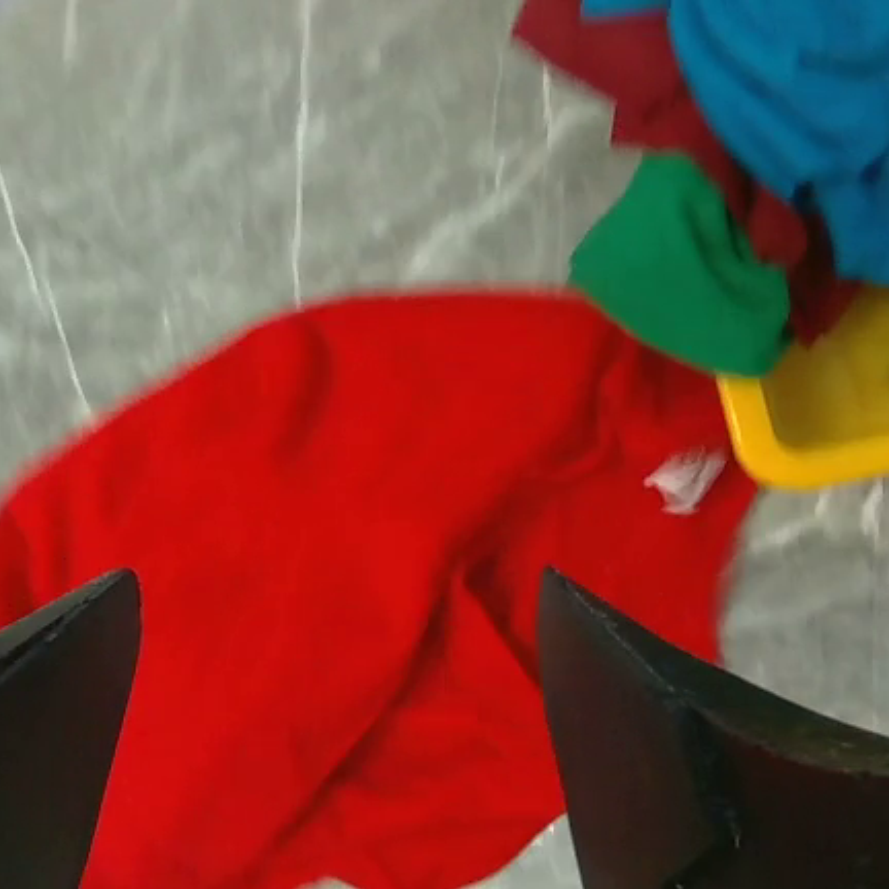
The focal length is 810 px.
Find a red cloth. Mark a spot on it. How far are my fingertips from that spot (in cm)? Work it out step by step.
Where the fingertips would meet: pixel (333, 590), depth: about 14.9 cm
Red cloth: pixel (338, 505), depth: about 35.5 cm
Ahead = object depth - fingertip depth = 35.5 - 14.9 = 20.6 cm
Right of the fingertips: about -0.5 cm
Down from the fingertips: about -1.2 cm
Distance = sqrt(ahead^2 + right^2 + down^2) = sqrt(20.6^2 + (-0.5)^2 + (-1.2)^2) = 20.6 cm
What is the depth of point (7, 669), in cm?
9.7
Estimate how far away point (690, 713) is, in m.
0.082
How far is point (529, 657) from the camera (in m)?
0.326
